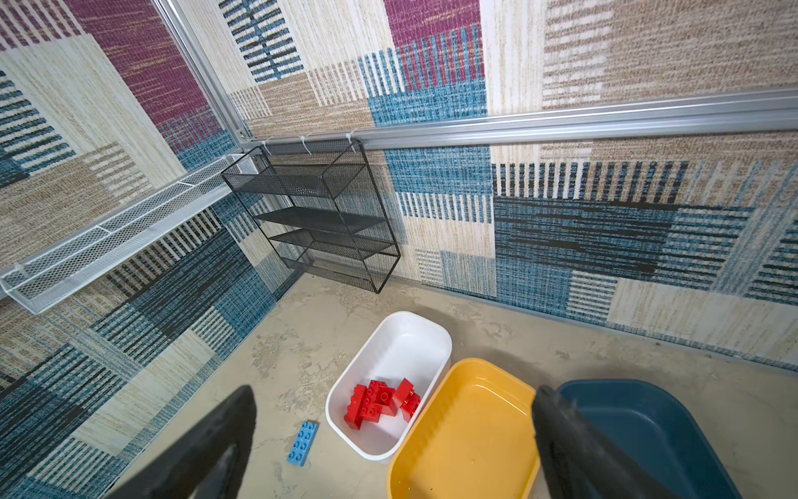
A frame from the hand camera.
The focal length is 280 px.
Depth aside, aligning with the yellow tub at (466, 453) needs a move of 11.8 centimetres to the right and 38.7 centimetres down.
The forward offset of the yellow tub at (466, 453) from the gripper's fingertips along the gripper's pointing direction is 19.6 centimetres.
